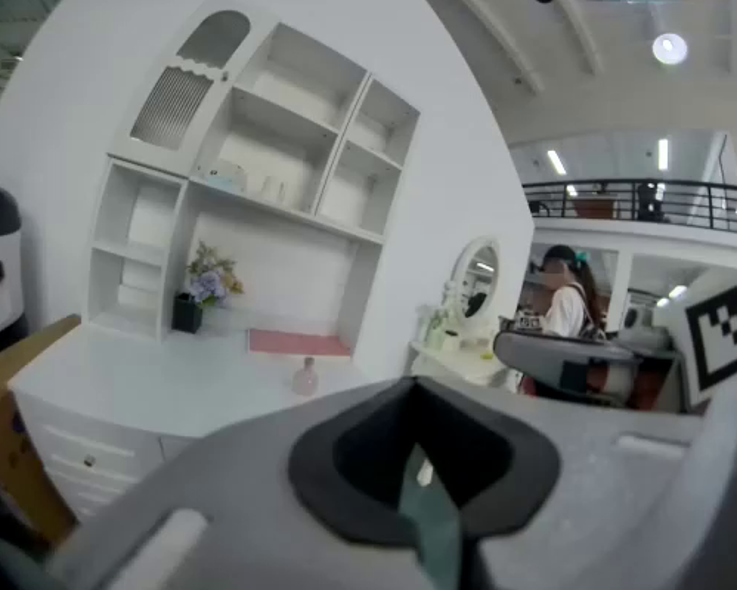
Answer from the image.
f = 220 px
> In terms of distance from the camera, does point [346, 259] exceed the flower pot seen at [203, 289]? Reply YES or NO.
YES.
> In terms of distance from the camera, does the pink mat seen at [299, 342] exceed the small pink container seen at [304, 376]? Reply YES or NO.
YES.
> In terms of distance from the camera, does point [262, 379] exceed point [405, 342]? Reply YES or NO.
NO.
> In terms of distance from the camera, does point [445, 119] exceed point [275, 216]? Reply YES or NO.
YES.
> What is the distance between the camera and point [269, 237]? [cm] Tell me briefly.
Point [269, 237] is at a depth of 76.4 cm.
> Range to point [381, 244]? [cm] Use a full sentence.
From where the picture was taken, point [381, 244] is about 77.1 cm away.
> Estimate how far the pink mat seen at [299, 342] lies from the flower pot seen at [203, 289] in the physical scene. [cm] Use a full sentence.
From the flower pot seen at [203, 289] to the pink mat seen at [299, 342] it is 38.3 cm.
